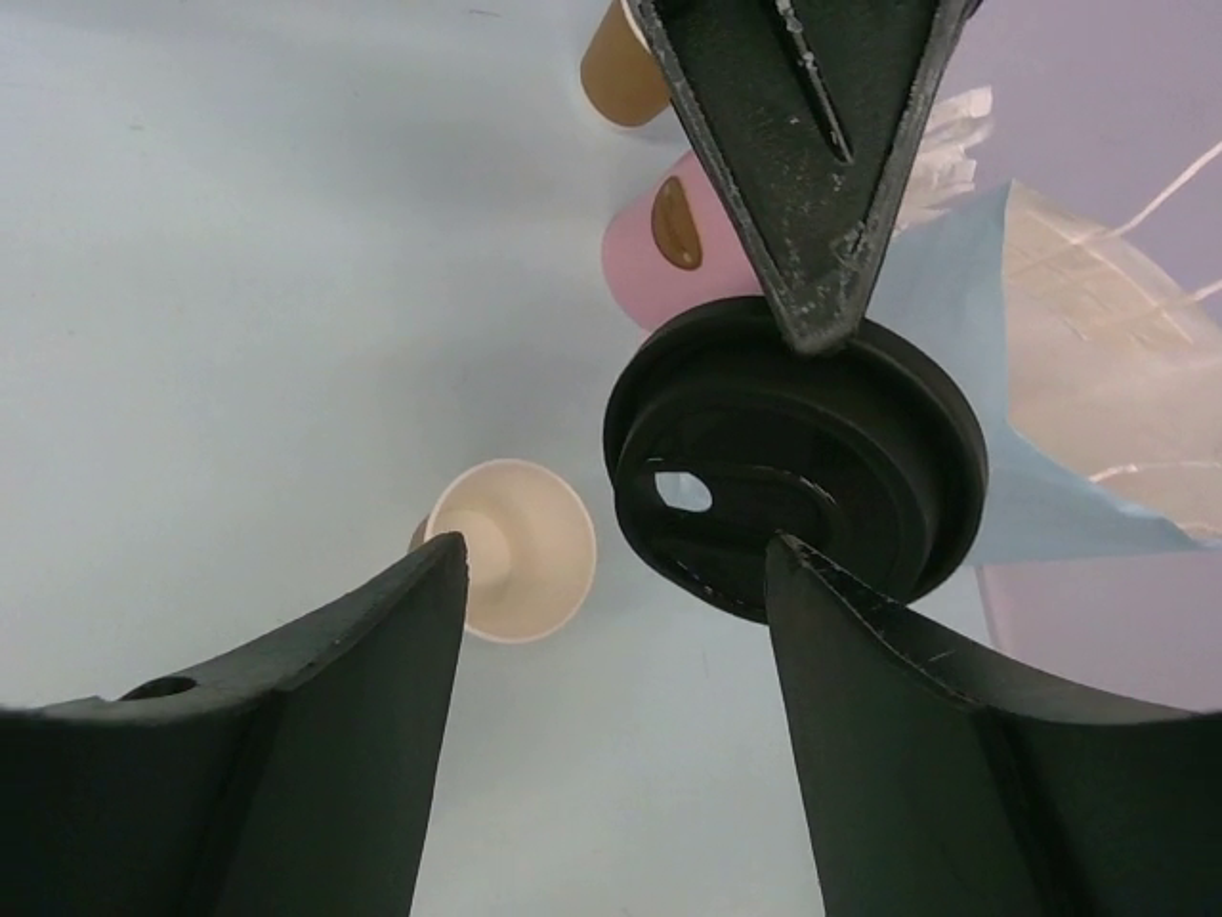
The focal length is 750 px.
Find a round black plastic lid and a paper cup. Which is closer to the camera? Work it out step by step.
Round black plastic lid: pixel (739, 440), depth ≈ 16.3 cm
Paper cup: pixel (524, 524), depth ≈ 42.4 cm
Depths: 16.3 < 42.4
Answer: round black plastic lid
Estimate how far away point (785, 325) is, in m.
0.145
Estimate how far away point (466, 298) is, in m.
0.468
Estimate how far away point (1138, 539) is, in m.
0.349
